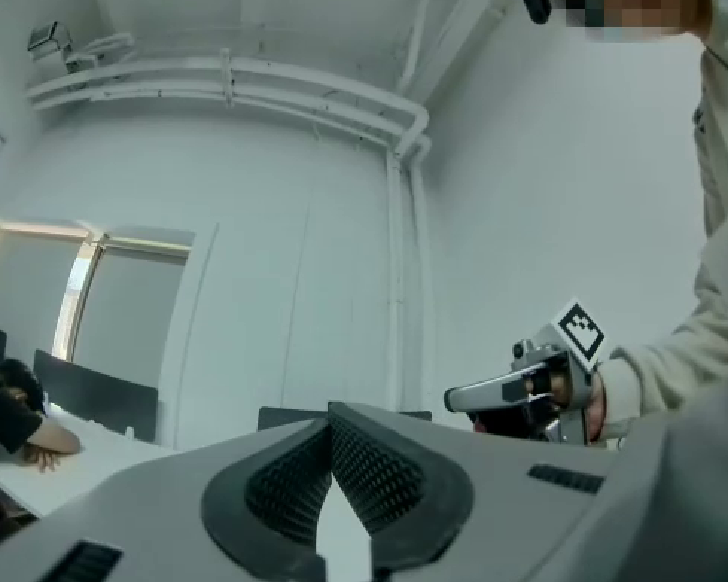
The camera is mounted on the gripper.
50 centimeters — is the spot at pixel (142, 148) closer than that to the camera? True or false? Answer: False.
Next, the distance between the spot at pixel (203, 101) and the spot at pixel (219, 194). Answer: ~104.0 centimeters.
From this vantage point, how far off is the spot at pixel (219, 194)? Answer: ~107.0 centimeters.
Let me know the depth of the spot at pixel (468, 408). Answer: ~19.3 centimeters.
